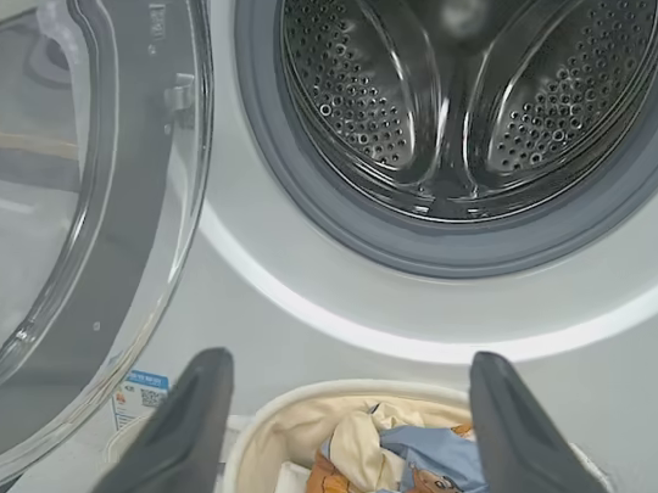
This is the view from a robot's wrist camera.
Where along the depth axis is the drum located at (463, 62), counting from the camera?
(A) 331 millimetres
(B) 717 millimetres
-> B
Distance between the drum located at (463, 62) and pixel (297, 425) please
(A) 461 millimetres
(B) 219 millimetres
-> A
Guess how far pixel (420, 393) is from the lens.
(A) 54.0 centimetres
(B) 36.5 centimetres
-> A
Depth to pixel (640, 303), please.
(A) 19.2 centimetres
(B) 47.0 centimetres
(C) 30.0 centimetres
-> B
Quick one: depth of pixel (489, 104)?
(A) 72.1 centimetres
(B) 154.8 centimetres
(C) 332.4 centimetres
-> A
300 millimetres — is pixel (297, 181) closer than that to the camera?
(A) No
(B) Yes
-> A
